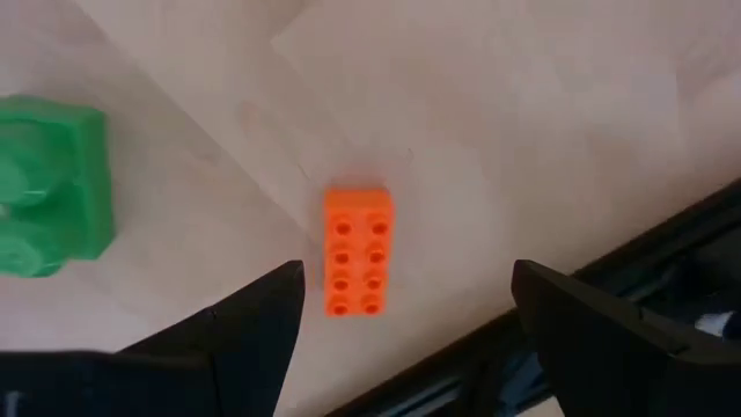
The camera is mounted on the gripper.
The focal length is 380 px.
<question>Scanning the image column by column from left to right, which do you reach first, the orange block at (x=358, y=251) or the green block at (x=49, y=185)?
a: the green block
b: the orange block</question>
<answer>a</answer>
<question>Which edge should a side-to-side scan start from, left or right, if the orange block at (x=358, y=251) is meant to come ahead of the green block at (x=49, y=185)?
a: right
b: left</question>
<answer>a</answer>
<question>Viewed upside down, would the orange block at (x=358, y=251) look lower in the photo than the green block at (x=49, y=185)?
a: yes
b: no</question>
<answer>b</answer>
